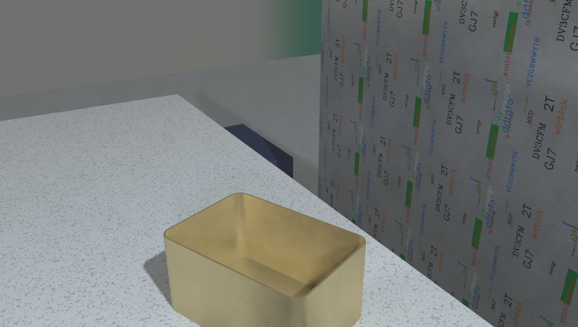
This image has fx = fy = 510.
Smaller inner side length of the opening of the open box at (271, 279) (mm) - 95 mm
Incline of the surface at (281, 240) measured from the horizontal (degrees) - 90°
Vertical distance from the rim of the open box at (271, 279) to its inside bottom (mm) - 72 mm
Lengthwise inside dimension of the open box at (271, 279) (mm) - 141 mm
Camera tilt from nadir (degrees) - 66°
